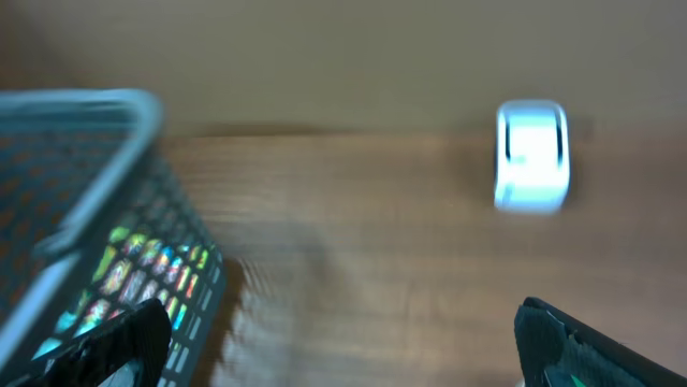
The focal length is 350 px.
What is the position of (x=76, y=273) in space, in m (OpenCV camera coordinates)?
(-0.204, 0.060, 0.263)

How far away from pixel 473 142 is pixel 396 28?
0.237 m

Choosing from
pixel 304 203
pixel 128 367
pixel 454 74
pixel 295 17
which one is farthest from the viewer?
pixel 304 203

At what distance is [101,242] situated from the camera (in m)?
0.282

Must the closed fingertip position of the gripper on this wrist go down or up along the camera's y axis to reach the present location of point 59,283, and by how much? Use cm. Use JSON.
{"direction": "down", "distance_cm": 2.9}

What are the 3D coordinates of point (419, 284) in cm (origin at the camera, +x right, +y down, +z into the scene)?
(10.0, 11.9, 46.4)

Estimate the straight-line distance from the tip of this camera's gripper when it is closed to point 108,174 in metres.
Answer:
0.262

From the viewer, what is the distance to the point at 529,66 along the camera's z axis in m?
0.494

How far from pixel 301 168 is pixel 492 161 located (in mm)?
326

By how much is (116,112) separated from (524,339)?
39.4 cm

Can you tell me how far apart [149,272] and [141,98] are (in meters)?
0.176

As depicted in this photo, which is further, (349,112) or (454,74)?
(349,112)

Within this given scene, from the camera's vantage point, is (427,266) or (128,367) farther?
(427,266)

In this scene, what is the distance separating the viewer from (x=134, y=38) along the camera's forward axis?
0.555 m

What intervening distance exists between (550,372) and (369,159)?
544mm

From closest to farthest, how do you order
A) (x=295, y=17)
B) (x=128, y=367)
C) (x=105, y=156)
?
(x=128, y=367) → (x=105, y=156) → (x=295, y=17)

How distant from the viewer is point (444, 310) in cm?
43.8

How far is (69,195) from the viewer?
0.480 metres

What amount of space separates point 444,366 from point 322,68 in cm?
45.1

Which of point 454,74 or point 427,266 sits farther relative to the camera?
point 454,74

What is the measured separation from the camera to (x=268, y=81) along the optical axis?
1.924ft

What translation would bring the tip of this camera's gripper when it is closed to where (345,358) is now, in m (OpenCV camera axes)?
(0.002, 0.166, 0.329)

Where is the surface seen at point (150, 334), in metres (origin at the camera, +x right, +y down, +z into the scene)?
(-0.049, 0.035, 0.087)

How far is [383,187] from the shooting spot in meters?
0.572

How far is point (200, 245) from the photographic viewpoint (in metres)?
0.453

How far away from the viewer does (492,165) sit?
1.837 ft

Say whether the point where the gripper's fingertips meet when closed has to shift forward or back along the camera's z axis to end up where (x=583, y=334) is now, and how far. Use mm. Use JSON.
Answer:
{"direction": "back", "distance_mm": 24}
